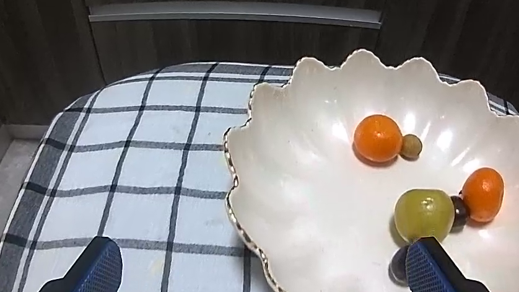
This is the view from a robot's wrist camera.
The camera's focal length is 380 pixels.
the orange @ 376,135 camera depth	12.9 inches
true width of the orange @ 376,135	1.8 inches
